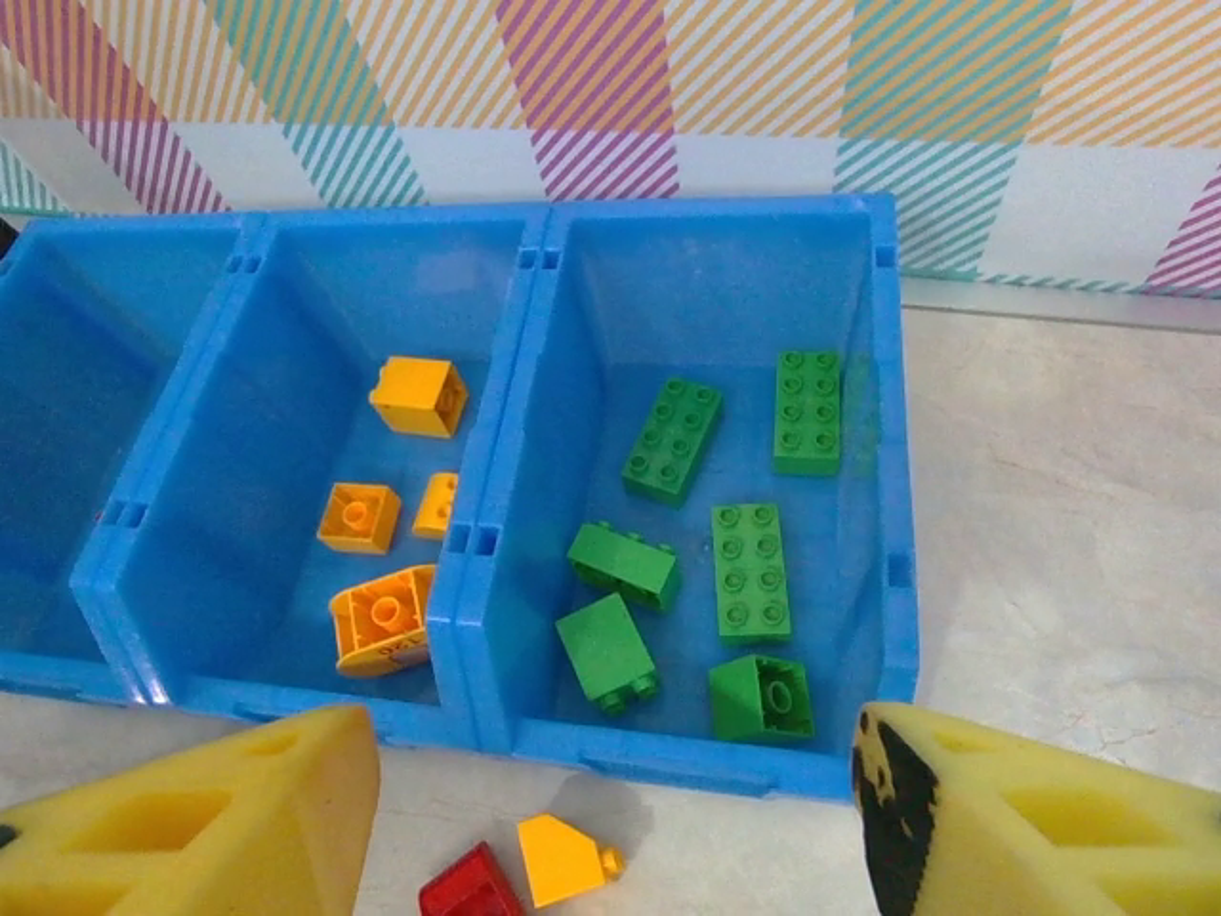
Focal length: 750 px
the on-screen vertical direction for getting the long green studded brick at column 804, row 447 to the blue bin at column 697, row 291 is up
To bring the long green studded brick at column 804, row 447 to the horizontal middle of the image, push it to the left.
